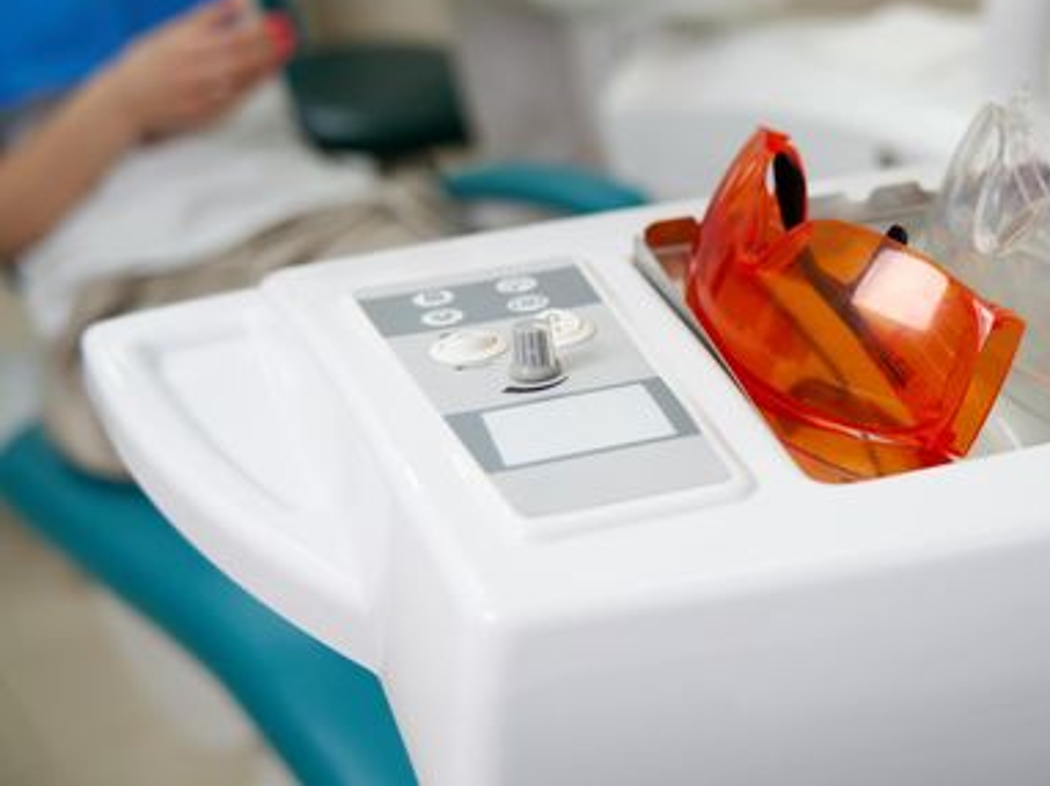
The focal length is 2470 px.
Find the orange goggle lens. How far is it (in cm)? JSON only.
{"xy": [842, 328], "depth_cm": 92.5}
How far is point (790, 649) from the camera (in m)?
0.826
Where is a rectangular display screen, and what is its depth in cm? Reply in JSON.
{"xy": [578, 424], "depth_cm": 89.1}
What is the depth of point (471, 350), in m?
0.936
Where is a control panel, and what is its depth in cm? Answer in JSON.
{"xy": [545, 388], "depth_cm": 91.7}
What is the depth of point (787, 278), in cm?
93.5
